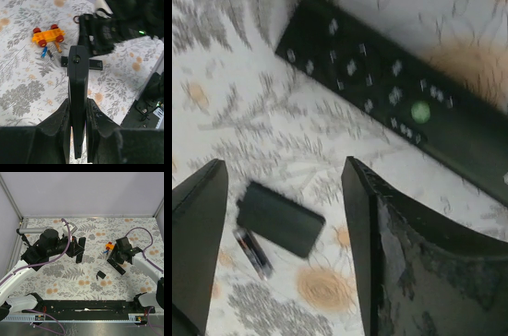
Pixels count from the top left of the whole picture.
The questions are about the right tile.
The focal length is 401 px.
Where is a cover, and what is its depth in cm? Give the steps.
Location: (279, 219)
Endpoints: (239, 198), (316, 239)
Span in pixels = √((316 − 239)² + (239 − 198)²) = 87 px
True span ≈ 5.7 cm
Distance from the camera = focal length × true span / span in pixels = 401 × 5.7 / 87 = 26.3 cm
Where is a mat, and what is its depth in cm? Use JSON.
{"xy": [283, 170], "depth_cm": 25.5}
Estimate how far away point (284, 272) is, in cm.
29.0
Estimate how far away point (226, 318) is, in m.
0.334
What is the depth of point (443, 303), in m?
0.055
